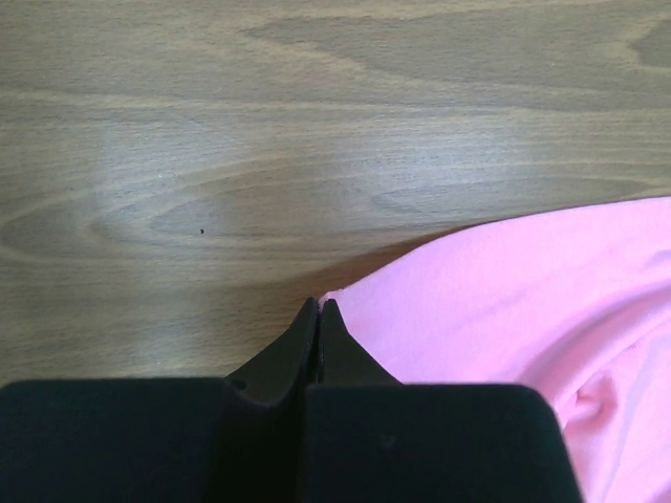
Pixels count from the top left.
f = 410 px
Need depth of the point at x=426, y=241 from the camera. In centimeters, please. 19.9 centimeters
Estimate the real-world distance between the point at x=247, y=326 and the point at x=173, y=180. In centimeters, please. 7.1 centimeters
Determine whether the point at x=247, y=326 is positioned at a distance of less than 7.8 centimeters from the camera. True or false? False
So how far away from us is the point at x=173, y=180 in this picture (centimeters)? 17.2 centimeters
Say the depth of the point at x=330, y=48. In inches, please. 6.9 inches
